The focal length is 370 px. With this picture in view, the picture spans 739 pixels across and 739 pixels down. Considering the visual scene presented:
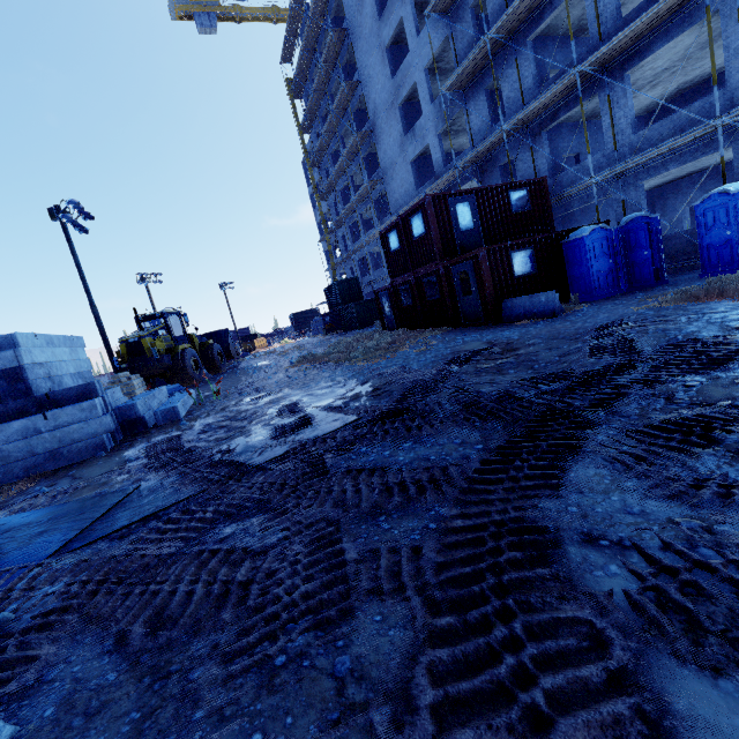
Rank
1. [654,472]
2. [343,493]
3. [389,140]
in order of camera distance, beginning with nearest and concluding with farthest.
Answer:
[654,472], [343,493], [389,140]

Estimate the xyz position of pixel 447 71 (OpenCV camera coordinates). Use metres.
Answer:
(5.43, -20.81, 25.77)

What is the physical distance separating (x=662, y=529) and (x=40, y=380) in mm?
11789

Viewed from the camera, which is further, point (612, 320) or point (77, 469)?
point (612, 320)

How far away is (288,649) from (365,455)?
268cm

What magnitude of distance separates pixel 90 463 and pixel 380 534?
678cm

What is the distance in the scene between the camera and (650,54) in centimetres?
1309

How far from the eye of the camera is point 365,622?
189 cm

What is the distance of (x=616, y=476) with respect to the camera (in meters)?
2.67

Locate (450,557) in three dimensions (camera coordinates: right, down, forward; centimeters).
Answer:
(48, 112, 220)

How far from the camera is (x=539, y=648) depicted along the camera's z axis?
4.93 feet

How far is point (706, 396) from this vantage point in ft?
11.9

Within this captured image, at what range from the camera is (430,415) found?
5363 millimetres

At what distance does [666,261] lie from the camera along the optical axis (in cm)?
1446

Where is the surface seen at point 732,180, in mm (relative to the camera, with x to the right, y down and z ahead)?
(17691, -9197, 18000)

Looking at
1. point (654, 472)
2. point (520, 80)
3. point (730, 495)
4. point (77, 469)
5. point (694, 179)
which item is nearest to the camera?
point (730, 495)

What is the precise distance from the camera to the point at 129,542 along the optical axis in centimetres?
365

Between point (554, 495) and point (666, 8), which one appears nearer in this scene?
point (554, 495)

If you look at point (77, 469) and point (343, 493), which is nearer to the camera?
point (343, 493)

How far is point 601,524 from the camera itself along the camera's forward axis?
2223mm

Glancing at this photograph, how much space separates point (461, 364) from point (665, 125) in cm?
1360

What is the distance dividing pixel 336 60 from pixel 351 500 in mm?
42671

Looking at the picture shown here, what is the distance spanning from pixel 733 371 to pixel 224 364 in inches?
937
